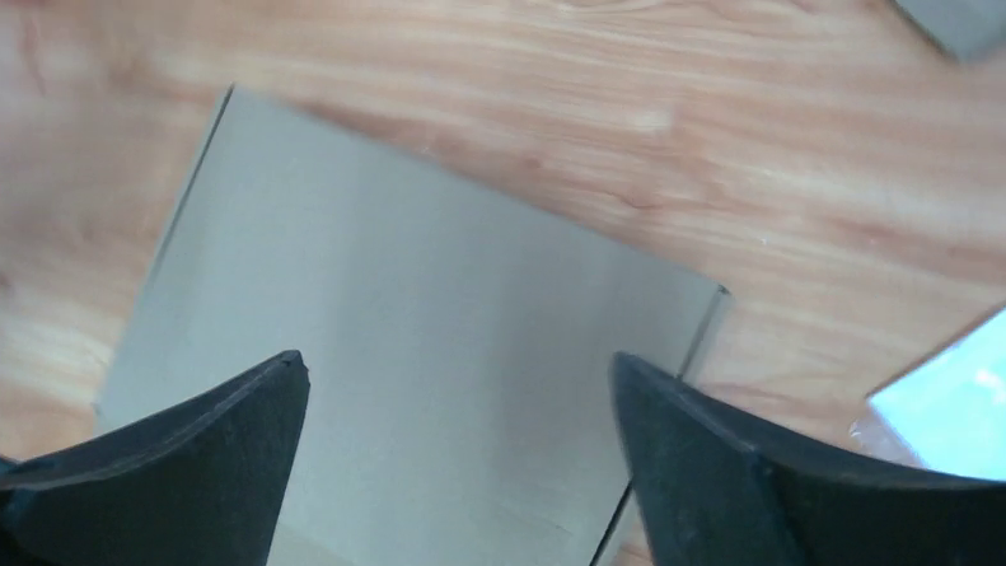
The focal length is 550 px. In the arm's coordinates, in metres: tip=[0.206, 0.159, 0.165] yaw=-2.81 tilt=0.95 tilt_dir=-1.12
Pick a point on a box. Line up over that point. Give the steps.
Box: at (455, 305)
Where the gripper would land: (488, 355)
Error right in the image: about -0.014 m
Error up in the image: about 0.023 m
Image right, in the arm's axes = (cos(yaw), sin(yaw)) = (cos(-2.81), sin(-2.81)) = (-0.946, -0.326)
Image up, in the arm's axes = (-sin(yaw), cos(yaw)) = (0.326, -0.946)
Move = error right * image right + error up * image up = -0.014 * (-0.946, -0.326) + 0.023 * (0.326, -0.946) = (0.021, -0.017) m
Target = tip + move = (0.206, 0.159) + (0.021, -0.017) = (0.227, 0.142) m
Length of the move = sqrt(0.021^2 + (-0.017)^2) = 0.027 m
Already lined up (within 0.02 m)? 0.027 >= 0.02, so no
